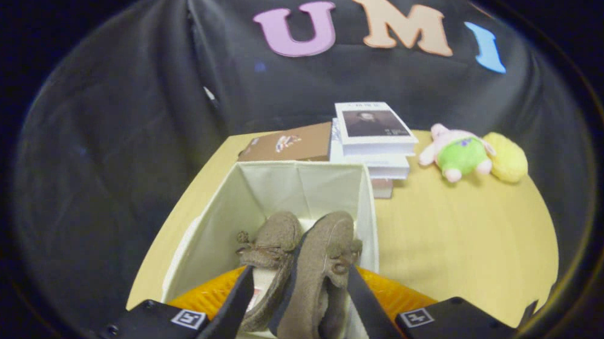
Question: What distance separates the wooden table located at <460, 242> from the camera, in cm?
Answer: Looks like 27.5 centimetres.

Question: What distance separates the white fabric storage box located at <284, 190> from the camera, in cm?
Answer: Looks like 31.8 centimetres.

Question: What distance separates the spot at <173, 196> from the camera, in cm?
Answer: Looks like 63.0 centimetres.

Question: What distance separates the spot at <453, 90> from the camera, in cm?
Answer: Looks like 56.7 centimetres.

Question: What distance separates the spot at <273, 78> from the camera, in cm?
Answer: Looks like 78.2 centimetres.

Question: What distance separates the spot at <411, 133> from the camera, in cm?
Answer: Looks like 40.6 centimetres.

